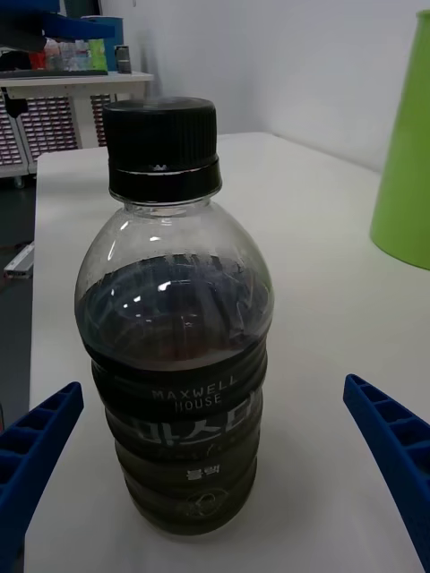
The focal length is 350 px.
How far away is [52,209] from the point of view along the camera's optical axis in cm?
53.0

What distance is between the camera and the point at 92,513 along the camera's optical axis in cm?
17.7

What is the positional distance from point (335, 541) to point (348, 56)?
0.78 metres

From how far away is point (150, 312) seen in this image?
0.10 m

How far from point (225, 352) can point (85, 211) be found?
475 millimetres

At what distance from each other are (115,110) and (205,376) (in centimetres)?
7.6

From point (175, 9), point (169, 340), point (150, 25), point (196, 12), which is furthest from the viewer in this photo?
point (150, 25)

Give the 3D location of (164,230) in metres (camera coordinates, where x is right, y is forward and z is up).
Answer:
(-0.013, 0.098, 0.016)

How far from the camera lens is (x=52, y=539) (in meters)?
0.17

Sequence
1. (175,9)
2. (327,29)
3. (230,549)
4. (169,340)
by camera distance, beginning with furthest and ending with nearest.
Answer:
(175,9)
(327,29)
(230,549)
(169,340)

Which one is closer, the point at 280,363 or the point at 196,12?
the point at 280,363

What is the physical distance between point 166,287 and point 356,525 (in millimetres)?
161

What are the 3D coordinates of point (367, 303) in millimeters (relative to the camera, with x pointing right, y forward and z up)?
(143, 321, -13)

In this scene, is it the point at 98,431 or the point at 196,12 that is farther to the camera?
the point at 196,12

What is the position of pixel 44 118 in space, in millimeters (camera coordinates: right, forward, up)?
(-1487, 3101, 1521)

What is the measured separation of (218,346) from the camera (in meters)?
0.10

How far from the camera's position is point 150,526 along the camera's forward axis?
6.76 inches

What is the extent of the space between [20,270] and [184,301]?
216.3cm

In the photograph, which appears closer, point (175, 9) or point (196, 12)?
point (196, 12)

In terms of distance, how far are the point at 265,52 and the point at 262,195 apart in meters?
0.59

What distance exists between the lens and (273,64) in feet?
2.92

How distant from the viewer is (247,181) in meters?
0.62

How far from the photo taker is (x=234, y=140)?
0.91 meters
